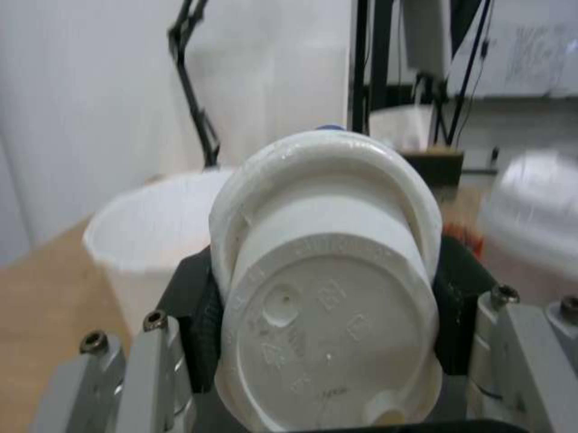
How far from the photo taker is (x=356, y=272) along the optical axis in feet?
0.277

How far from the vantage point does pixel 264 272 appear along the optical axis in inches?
3.29

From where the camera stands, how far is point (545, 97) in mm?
2150

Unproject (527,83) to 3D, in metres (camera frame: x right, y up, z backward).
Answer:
(1.772, 0.763, -2.137)

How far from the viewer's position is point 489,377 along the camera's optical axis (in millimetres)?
79

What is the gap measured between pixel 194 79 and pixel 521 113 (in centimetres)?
277.8

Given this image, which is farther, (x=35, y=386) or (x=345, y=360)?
(x=35, y=386)

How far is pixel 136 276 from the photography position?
0.772 ft

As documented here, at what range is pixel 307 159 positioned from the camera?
0.297 ft

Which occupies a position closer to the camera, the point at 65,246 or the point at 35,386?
the point at 35,386

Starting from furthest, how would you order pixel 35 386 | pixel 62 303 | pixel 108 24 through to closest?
pixel 108 24
pixel 62 303
pixel 35 386

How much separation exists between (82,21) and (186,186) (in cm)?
51.3

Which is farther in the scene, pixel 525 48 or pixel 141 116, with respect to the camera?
pixel 525 48

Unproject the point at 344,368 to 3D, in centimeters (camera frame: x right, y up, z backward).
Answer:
(1.8, -3.6, -9.5)

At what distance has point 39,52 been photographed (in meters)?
0.689

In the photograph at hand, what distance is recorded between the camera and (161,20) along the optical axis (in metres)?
0.639

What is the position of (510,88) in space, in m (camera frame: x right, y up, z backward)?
(1.666, 0.745, -2.162)

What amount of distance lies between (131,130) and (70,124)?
164mm

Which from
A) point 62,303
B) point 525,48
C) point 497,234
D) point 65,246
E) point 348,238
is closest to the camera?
point 348,238

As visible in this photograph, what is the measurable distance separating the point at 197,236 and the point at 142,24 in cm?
46.0

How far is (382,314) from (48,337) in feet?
1.244

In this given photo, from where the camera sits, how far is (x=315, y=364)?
9.4 cm

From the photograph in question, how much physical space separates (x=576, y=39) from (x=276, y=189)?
9.696ft
